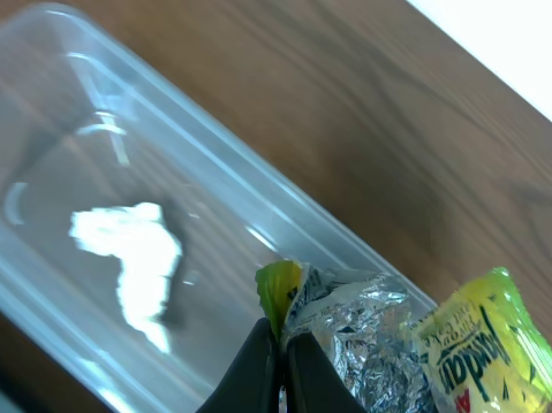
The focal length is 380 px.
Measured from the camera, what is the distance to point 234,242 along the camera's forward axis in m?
0.29

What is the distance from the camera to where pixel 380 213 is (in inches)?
12.52

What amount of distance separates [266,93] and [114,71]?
0.461ft

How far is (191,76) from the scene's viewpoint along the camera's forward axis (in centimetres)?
32.7

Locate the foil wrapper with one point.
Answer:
(360, 343)

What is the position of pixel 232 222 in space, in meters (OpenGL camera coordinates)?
(-0.034, -0.012, -0.289)

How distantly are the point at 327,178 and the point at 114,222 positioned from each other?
171 mm

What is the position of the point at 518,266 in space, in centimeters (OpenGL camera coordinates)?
(21.3, -5.3, -32.6)

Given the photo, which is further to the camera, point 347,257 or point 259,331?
point 347,257

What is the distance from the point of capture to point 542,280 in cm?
32.6

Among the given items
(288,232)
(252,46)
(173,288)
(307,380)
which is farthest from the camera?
(252,46)

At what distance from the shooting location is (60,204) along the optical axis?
0.27m

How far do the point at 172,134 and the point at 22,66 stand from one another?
0.317 feet

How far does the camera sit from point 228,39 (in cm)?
34.4

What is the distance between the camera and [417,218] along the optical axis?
0.32m

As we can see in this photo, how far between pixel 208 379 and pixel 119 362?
0.199 feet

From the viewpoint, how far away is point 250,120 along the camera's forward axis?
324 mm

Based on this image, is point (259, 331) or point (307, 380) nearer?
point (307, 380)
